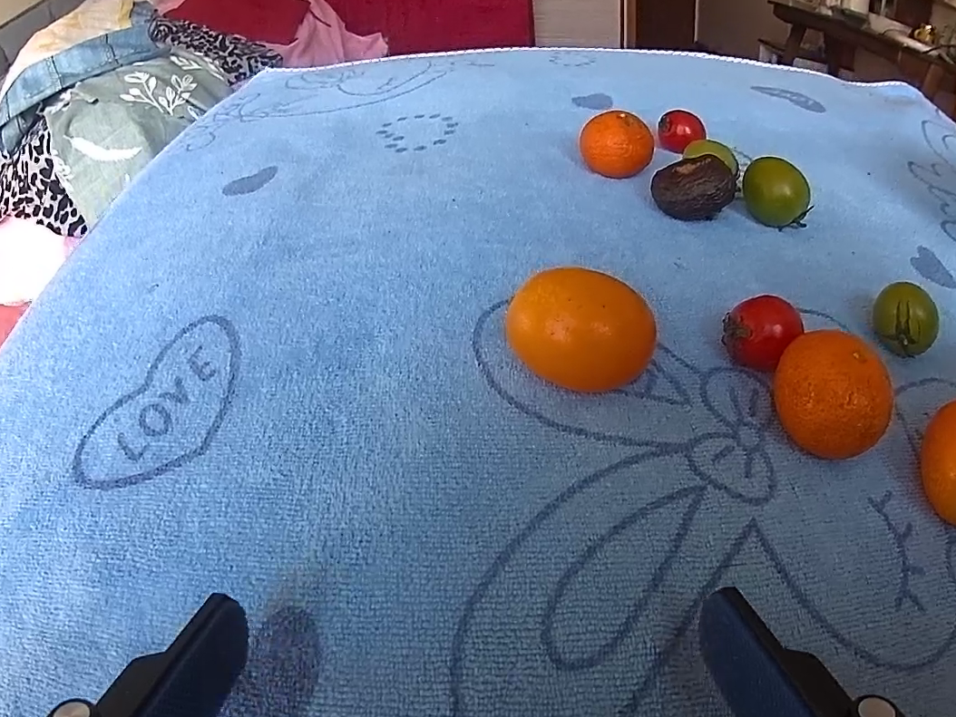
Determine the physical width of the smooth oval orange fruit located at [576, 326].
0.043 metres
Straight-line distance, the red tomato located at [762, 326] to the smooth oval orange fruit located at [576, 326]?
0.066 metres
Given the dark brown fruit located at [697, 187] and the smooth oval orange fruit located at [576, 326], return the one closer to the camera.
the smooth oval orange fruit
